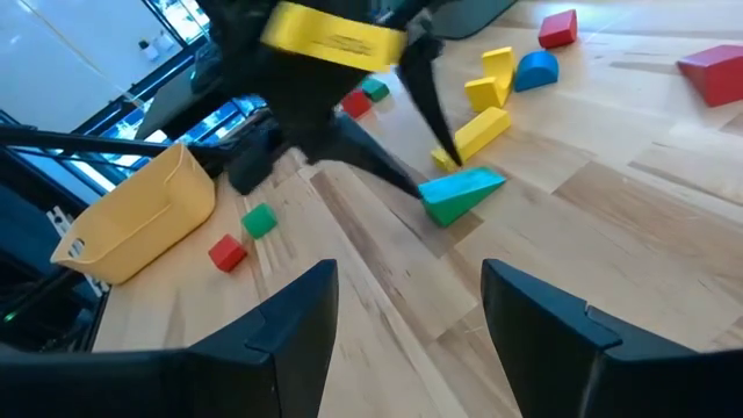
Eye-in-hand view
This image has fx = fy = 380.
Estimate the offset from the camera to the blue arch in metres, expressed along x right, y forward, z up.
(0.141, 0.342, 0.127)
